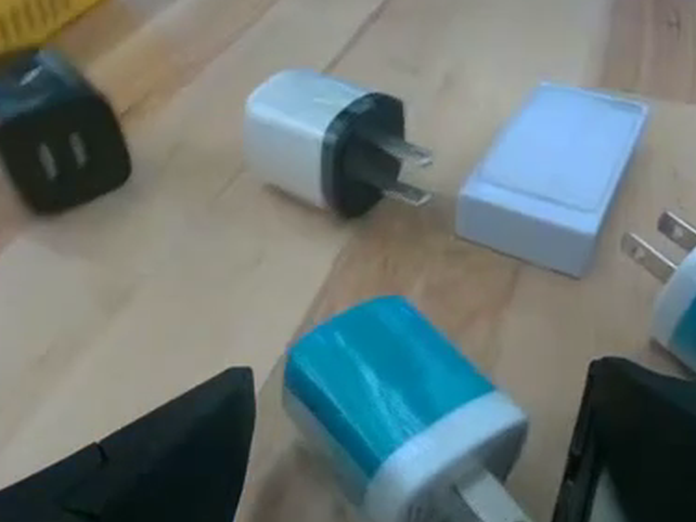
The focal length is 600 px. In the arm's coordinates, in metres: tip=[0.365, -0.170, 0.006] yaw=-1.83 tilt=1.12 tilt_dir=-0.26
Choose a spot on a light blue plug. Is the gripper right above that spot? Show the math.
Light blue plug: at (401, 417)
Going straight down, the gripper lands at: (432, 384)
Offset right in the image ≈ -0.006 m
Offset up in the image ≈ -0.010 m
Image right, in the arm's axes = (cos(yaw), sin(yaw)) = (cos(-1.83), sin(-1.83)) = (-0.256, -0.967)
Image up, in the arm's axes = (-sin(yaw), cos(yaw)) = (0.967, -0.256)
Move = offset right · image right + offset up · image up = -0.006 · (-0.256, -0.967) + (-0.010) · (0.967, -0.256) = (-0.008, 0.008) m
New position = tip + move = (0.365, -0.170) + (-0.008, 0.008) = (0.357, -0.162) m
Distance to move = √((-0.008)² + 0.008²) = 0.011 m
Lined up (within 0.02 m)? 0.011 < 0.02, so yes
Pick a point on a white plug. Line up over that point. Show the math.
White plug: at (318, 140)
Going straight down, the gripper lands at: (432, 384)
Offset right in the image ≈ -0.026 m
Offset up in the image ≈ 0.072 m
Image right, in the arm's axes = (cos(yaw), sin(yaw)) = (cos(-1.83), sin(-1.83)) = (-0.256, -0.967)
Image up, in the arm's axes = (-sin(yaw), cos(yaw)) = (0.967, -0.256)
Move = offset right · image right + offset up · image up = -0.026 · (-0.256, -0.967) + 0.072 · (0.967, -0.256) = (0.076, 0.007) m
New position = tip + move = (0.365, -0.170) + (0.076, 0.007) = (0.441, -0.163) m
Distance to move = √(0.076² + 0.007²) = 0.076 m
Lined up before moving (within 0.02 m)? 0.076 ≥ 0.02, so no
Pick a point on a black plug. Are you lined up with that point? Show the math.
Black plug: at (49, 125)
Going straight down, the gripper lands at: (432, 384)
Offset right in the image ≈ -0.100 m
Offset up in the image ≈ 0.079 m
Image right, in the arm's axes = (cos(yaw), sin(yaw)) = (cos(-1.83), sin(-1.83)) = (-0.256, -0.967)
Image up, in the arm's axes = (-sin(yaw), cos(yaw)) = (0.967, -0.256)
Move = offset right · image right + offset up · image up = -0.100 · (-0.256, -0.967) + 0.079 · (0.967, -0.256) = (0.102, 0.076) m
New position = tip + move = (0.365, -0.170) + (0.102, 0.076) = (0.467, -0.094) m
Distance to move = √(0.102² + 0.076²) = 0.127 m
Lined up (within 0.02 m)? 0.127 ≥ 0.02, so no
